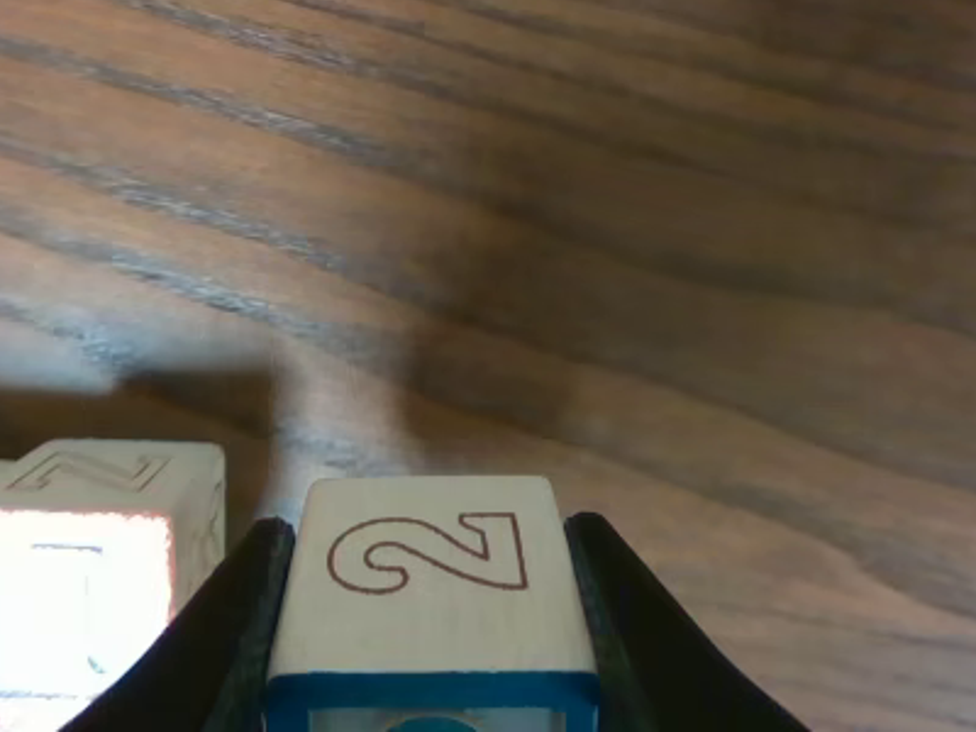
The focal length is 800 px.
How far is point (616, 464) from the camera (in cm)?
13.2
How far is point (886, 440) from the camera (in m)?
0.13
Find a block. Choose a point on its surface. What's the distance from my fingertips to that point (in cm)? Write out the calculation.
Where the fingertips would meet: pixel (415, 580), depth ≈ 9.5 cm
Block: pixel (433, 625), depth ≈ 7.3 cm
Ahead = object depth - fingertip depth = 7.3 - 9.5 = -2.2 cm
Right of the fingertips ≈ 0.2 cm
Down from the fingertips ≈ -0.4 cm
Total distance = √(ahead² + right² + down²) = √((-2.2)² + 0.2² + (-0.4)²) = 2.2 cm
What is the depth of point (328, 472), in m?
0.13
